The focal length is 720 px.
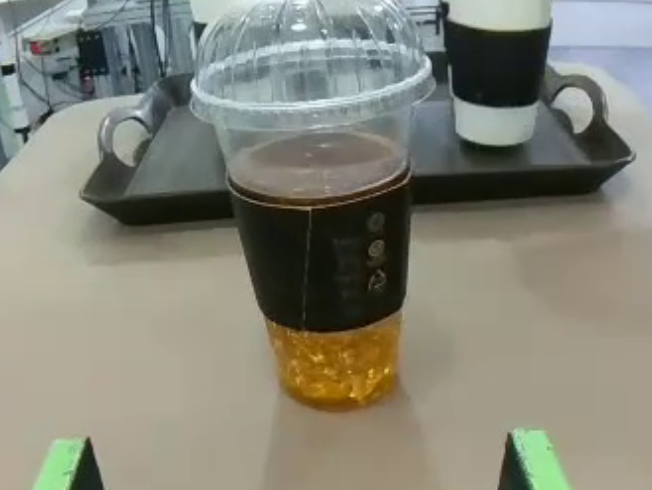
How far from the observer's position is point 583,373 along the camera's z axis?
32.2cm

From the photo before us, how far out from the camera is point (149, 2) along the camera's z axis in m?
2.198

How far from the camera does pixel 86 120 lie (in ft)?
2.302

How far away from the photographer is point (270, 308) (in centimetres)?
29.3

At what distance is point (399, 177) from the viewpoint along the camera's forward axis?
266mm

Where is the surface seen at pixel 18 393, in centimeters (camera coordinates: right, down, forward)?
(-15.7, 7.6, 34.1)

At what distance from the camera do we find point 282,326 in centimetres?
29.4

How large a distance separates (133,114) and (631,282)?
1.430 feet

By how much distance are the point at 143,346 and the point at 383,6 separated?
8.63 inches

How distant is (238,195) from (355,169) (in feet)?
0.158

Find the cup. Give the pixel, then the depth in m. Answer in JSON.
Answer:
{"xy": [320, 219], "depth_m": 0.256}

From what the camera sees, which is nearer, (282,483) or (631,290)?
(282,483)

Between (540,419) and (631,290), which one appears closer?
(540,419)

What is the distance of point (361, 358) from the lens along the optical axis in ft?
0.983

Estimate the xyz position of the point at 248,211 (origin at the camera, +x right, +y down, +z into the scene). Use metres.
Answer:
(-0.029, -0.013, 0.266)

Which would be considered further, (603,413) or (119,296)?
(119,296)

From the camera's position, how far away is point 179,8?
221.9 centimetres

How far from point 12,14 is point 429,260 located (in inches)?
86.17
